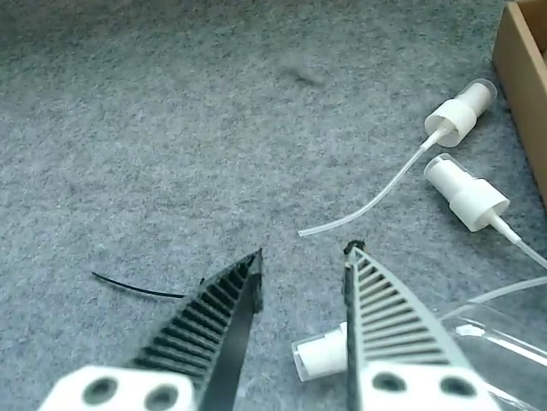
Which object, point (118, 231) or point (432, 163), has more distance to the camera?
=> Point (118, 231).
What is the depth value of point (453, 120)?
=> 8.4 inches.
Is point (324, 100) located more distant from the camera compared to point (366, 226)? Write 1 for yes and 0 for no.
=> 1
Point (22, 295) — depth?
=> 9.6 inches.
